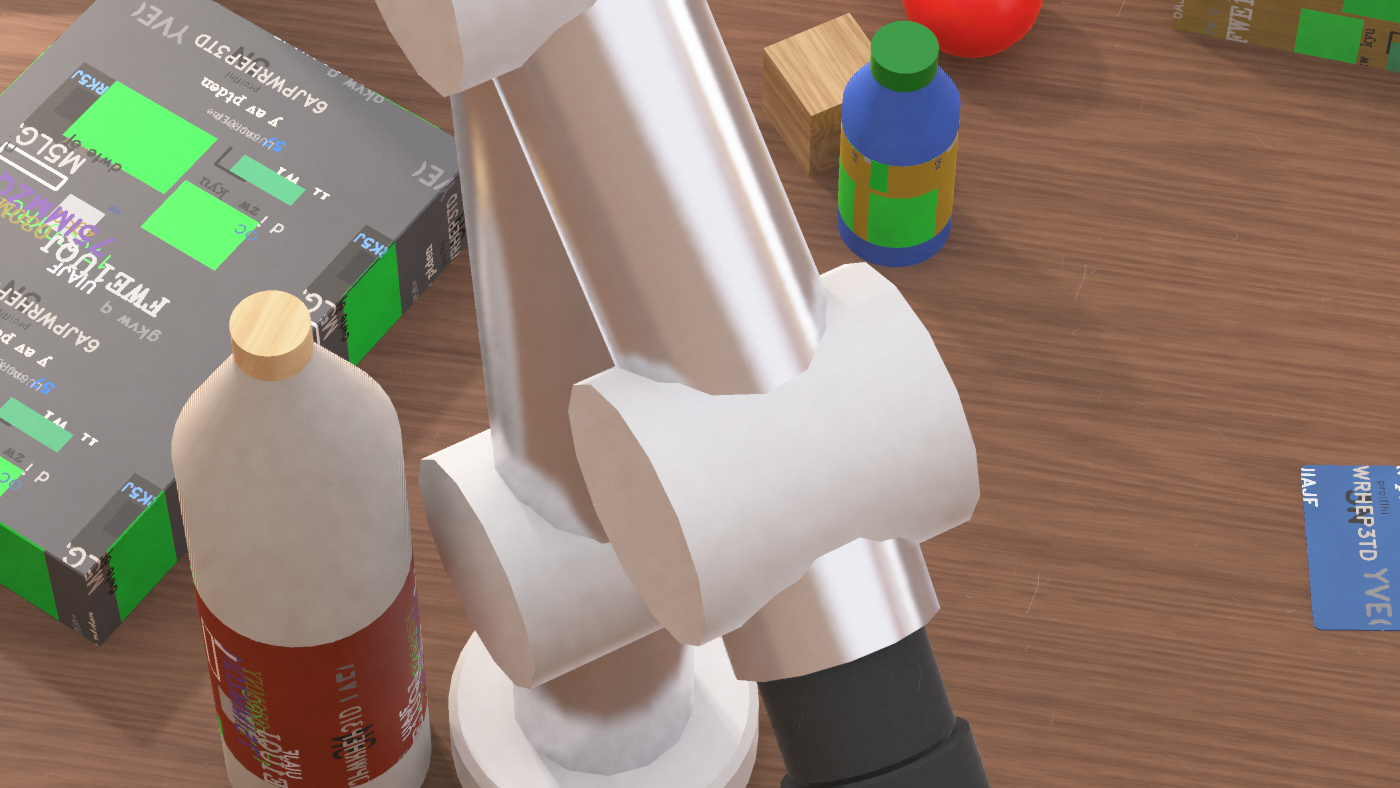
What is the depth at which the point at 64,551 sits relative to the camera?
1.856 m

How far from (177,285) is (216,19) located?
15.3cm

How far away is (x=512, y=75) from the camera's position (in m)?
1.456

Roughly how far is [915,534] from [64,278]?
1.851 feet

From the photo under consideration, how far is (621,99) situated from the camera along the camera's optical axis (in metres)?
1.445

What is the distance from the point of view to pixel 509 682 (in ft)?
6.055

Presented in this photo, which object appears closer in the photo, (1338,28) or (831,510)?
(831,510)

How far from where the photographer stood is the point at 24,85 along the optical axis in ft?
6.564

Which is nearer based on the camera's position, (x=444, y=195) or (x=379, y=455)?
(x=379, y=455)

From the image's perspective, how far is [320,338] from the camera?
1.933 metres

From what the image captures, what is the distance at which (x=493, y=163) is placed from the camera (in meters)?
1.520

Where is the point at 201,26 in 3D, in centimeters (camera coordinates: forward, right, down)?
(202.1, -23.0, -17.0)

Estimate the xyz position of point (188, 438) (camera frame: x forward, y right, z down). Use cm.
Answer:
(166.1, -19.4, 1.7)

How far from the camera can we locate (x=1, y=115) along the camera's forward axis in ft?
6.531

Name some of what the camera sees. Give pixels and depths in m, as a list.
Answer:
- block [813, 88]: 2.015 m

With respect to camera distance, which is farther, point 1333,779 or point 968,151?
point 968,151

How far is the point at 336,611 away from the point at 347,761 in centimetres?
11.3

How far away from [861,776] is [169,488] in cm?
47.2
